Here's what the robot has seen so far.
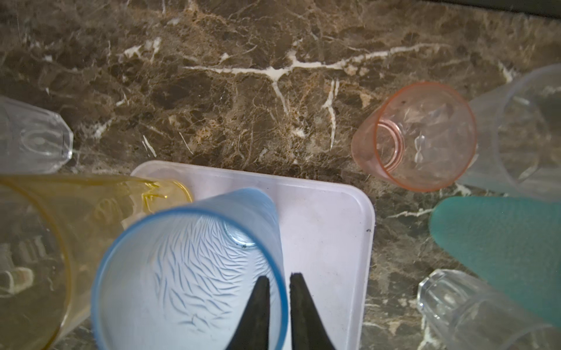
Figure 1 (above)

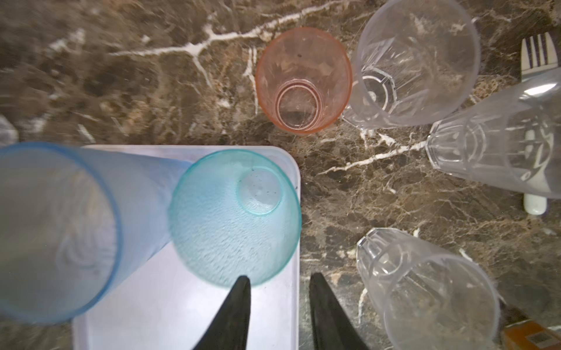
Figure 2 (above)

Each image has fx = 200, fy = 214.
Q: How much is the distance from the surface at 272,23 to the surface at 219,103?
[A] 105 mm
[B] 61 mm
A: [A]
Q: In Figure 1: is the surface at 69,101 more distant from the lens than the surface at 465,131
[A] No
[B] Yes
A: [B]
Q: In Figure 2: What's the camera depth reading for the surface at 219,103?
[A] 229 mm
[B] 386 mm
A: [A]
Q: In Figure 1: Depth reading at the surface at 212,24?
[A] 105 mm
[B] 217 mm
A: [B]
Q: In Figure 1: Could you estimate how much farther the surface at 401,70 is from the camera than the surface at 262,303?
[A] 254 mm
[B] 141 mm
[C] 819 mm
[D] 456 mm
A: [B]
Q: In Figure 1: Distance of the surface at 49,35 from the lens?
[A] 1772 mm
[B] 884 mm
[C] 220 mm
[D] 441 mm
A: [C]
